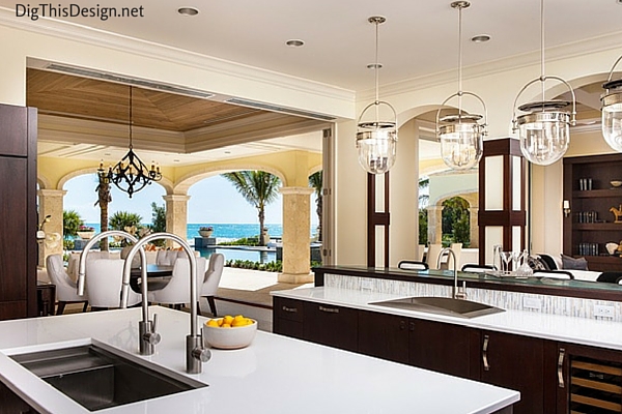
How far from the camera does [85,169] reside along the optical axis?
13562 millimetres

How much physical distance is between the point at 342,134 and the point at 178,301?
286 cm

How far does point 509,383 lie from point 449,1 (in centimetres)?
259

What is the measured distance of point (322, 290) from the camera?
441 centimetres

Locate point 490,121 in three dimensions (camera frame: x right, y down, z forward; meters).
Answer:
(1.79, -0.85, 5.68)

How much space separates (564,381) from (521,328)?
1.00 ft

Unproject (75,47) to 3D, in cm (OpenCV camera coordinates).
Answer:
(-188, -128, 455)

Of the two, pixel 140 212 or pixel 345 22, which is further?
pixel 140 212

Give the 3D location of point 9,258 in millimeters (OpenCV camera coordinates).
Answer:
(-1873, 319, 3551)

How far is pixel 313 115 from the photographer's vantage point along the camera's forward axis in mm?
6641

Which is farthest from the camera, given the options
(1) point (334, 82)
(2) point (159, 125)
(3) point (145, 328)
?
(2) point (159, 125)

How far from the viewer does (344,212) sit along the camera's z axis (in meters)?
7.04

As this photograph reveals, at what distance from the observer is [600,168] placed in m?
9.79

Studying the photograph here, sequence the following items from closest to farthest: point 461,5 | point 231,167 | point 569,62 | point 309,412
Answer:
point 309,412
point 461,5
point 569,62
point 231,167

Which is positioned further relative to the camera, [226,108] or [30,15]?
[226,108]

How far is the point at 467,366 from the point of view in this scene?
10.2ft

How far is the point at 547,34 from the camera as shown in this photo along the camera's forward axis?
4730 millimetres

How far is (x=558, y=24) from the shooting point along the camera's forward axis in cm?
448

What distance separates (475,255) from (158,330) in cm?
865

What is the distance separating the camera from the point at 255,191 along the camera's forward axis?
16.2m

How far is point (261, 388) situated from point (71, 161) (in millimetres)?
13007

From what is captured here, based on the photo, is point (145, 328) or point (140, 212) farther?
point (140, 212)

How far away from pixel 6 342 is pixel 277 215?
77.0ft
